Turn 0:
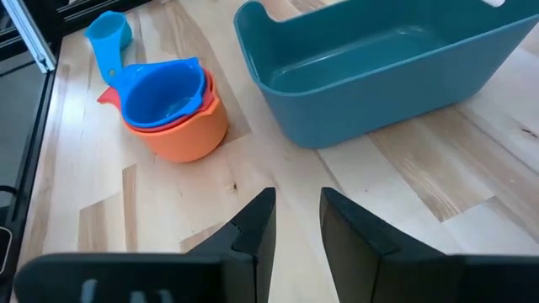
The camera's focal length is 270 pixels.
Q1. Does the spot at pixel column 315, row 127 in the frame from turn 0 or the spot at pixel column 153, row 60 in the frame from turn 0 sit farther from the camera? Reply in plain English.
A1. The spot at pixel column 153, row 60 in the frame from turn 0, I'd say.

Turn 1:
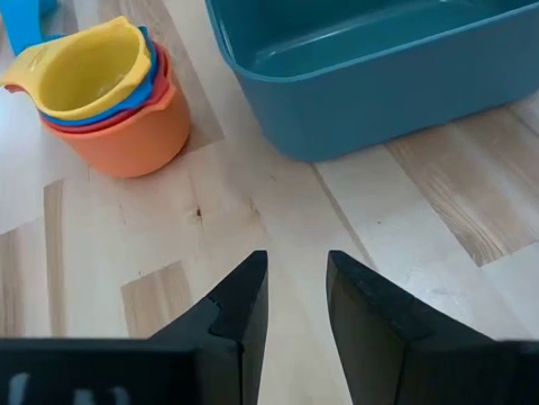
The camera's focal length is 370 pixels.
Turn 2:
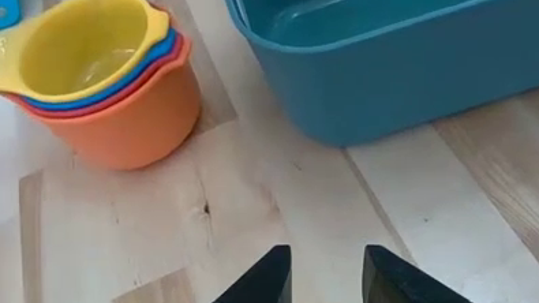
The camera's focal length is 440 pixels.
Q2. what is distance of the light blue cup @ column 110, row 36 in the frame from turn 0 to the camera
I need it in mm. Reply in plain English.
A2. I'd say 381 millimeters.

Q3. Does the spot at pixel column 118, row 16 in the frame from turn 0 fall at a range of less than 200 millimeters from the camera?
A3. No

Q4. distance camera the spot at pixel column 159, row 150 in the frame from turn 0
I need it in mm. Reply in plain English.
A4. About 232 millimeters from the camera.

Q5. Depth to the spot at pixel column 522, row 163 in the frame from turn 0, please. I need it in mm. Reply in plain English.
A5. Depth: 194 millimeters.

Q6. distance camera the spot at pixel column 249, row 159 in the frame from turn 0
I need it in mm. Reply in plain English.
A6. The camera is 243 millimeters from the spot at pixel column 249, row 159 in the frame from turn 0.

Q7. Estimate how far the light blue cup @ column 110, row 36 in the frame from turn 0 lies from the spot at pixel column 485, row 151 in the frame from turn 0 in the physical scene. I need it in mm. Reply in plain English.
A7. About 457 millimeters.

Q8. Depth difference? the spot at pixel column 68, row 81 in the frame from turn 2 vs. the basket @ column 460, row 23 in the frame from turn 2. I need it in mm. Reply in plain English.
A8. It's 86 millimeters deeper.

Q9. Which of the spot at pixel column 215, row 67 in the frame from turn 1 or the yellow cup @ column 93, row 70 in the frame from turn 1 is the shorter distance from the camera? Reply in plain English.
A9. The closer one is the yellow cup @ column 93, row 70 in the frame from turn 1.

